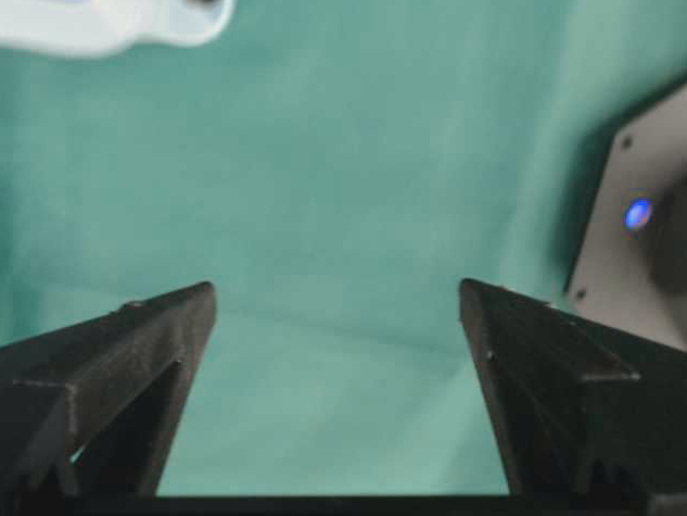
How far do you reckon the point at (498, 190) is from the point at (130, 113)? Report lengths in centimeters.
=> About 19.6 cm.
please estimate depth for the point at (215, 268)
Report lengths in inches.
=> About 15.3 in.
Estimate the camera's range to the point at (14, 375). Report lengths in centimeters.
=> About 9.5 cm.
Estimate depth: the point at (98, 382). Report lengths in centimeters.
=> About 10.3 cm.
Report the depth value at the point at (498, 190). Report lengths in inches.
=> About 14.7 in.
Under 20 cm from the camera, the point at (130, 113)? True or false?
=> False.
